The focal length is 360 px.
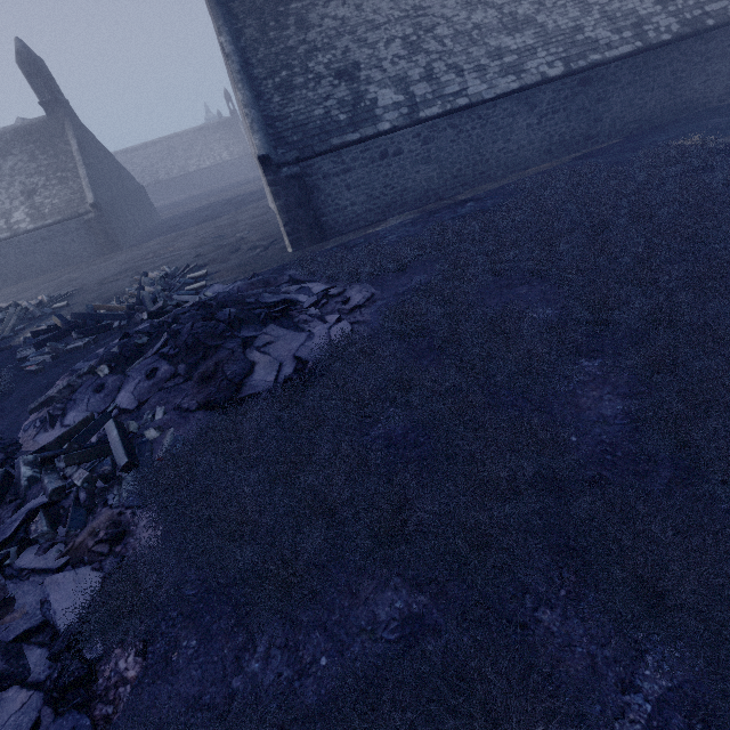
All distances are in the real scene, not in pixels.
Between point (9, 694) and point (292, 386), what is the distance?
421 cm

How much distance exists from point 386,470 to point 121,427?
4.58m

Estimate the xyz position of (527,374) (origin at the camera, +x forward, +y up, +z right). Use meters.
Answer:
(4.77, -0.13, 2.12)

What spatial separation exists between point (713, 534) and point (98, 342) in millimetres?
13594

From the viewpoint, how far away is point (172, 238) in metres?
24.4

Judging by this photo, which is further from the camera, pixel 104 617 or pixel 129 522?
pixel 129 522

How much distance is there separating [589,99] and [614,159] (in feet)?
10.8

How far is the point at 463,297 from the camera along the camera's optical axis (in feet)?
22.5

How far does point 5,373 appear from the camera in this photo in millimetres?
10086

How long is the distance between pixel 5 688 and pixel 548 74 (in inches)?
770

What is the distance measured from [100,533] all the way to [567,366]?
6.26 metres

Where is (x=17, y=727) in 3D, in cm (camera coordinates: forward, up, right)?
(303, -300, -288)

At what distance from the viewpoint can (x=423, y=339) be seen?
6.58 metres

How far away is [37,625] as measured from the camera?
3.72 meters

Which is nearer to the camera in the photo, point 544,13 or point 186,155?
point 544,13

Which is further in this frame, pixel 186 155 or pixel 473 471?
pixel 186 155

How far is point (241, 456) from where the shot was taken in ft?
15.4

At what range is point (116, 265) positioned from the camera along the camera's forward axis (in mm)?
21500

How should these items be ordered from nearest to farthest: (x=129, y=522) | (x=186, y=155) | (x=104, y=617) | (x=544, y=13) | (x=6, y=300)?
1. (x=104, y=617)
2. (x=129, y=522)
3. (x=544, y=13)
4. (x=6, y=300)
5. (x=186, y=155)

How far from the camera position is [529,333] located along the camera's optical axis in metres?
5.37

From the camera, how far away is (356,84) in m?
13.2

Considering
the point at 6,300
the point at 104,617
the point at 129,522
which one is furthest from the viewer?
the point at 6,300

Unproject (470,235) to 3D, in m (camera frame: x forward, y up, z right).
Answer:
(9.57, 3.39, 2.77)
